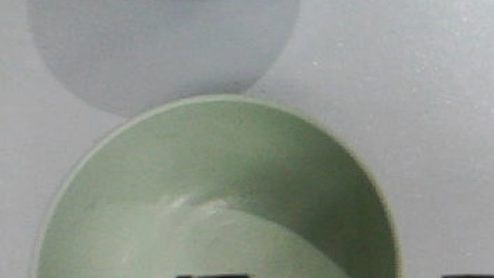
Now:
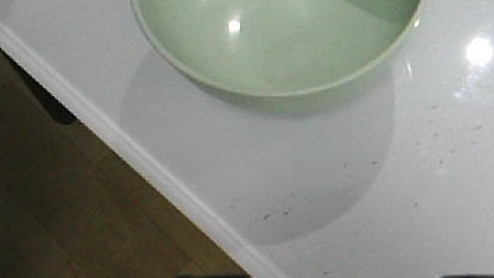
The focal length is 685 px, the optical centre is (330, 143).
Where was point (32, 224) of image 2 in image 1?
hidden
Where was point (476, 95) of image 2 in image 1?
out of view
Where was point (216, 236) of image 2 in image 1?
out of view
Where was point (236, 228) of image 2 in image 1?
out of view
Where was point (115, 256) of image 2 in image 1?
hidden
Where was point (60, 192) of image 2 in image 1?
hidden
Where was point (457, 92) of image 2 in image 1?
out of view
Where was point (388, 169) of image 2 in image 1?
out of view
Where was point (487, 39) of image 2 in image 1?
out of view
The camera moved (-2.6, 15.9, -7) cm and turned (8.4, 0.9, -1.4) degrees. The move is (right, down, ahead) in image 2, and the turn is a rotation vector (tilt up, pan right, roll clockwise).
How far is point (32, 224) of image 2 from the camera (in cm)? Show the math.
Same point in image 1: hidden, so can't triangulate
Depth ≈ 119.8 cm
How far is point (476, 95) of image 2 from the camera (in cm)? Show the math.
Same point in image 1: out of view, so can't triangulate
Depth ≈ 34.3 cm
